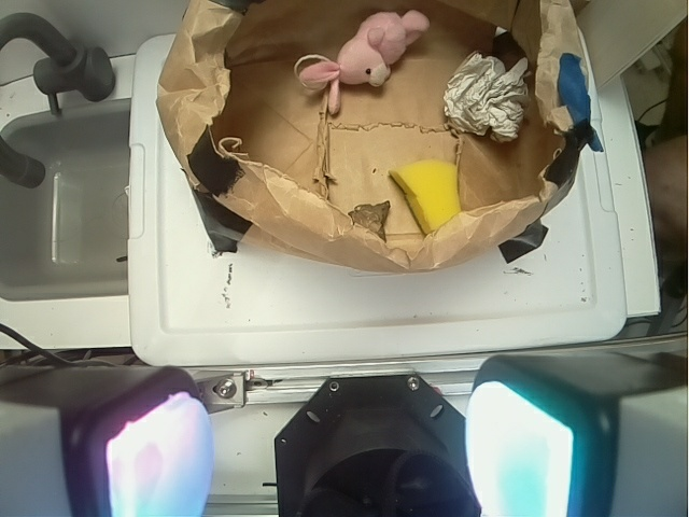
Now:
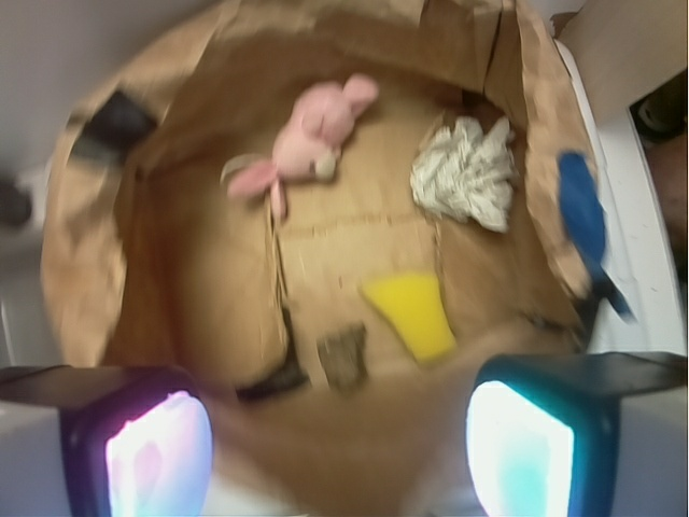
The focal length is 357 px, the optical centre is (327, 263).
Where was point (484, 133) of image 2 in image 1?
[507, 70]
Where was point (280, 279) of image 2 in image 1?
[326, 159]
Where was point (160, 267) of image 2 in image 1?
[227, 137]
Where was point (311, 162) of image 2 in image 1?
[367, 69]
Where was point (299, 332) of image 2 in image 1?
[335, 201]
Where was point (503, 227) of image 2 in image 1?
[513, 133]
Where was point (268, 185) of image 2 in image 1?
[329, 82]
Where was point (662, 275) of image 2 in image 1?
[640, 217]
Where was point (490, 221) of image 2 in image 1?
[503, 128]
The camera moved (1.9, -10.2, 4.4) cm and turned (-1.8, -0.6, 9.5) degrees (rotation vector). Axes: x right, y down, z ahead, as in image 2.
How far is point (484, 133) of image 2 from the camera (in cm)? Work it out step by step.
Match in image 1: (507, 70)
Lens distortion: too large to triangulate
Depth ≈ 22.6 cm
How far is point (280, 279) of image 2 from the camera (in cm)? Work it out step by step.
Match in image 1: (326, 159)
Lens distortion: small
Corrected for the turn = (326, 159) rotated by (1.8, 0.6, -9.5) degrees = (311, 148)
Parallax in y = 148 - 279 = -131 px
Pixels from centre = 148 - 263 = -115 px
Depth = (focal length × move down - pixels from centre × move ahead) / parallax = (357 × (-10.2) - (-115) × 4.4) / (-131) = (-3641.4 - (-506)) / (-131) = -3135.4 / (-131) = 23.9 cm
